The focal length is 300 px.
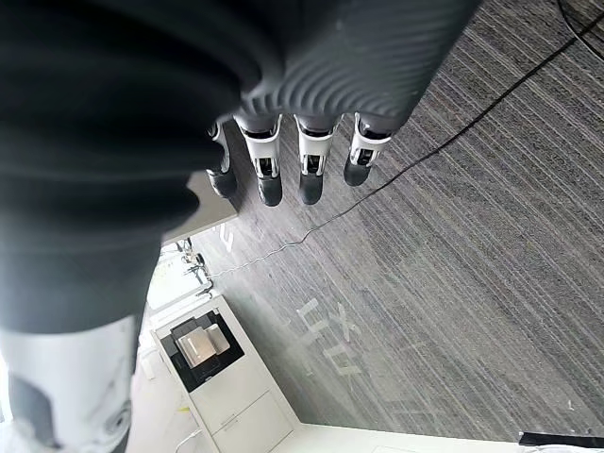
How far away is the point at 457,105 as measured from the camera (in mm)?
648

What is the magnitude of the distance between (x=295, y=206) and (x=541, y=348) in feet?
3.074

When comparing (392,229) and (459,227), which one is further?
(392,229)

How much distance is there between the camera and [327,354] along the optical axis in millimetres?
1702

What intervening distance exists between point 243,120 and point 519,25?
0.668m

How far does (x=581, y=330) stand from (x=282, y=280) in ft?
4.371

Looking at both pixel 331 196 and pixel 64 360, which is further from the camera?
pixel 331 196

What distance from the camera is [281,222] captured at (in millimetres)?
1505

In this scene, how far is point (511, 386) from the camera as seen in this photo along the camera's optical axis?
82.4 cm

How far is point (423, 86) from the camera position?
0.089m

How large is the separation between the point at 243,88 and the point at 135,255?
44mm

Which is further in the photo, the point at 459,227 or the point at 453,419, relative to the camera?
the point at 453,419

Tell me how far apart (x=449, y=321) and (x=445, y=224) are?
12.52 inches

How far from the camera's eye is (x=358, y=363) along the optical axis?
1.457 metres

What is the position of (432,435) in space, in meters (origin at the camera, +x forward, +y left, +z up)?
(1.218, -0.591, -0.779)

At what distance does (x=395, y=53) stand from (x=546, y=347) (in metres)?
0.909

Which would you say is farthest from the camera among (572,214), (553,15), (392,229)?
(392,229)

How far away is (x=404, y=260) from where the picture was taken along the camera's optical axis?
0.945m

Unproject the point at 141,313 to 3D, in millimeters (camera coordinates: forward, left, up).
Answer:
(73, 36, -17)

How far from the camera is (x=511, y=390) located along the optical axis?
0.828m

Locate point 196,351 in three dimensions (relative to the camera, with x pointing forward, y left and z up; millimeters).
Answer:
(2639, 801, -950)

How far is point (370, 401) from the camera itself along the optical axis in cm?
152.0

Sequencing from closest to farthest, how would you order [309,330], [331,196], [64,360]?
[64,360] < [331,196] < [309,330]
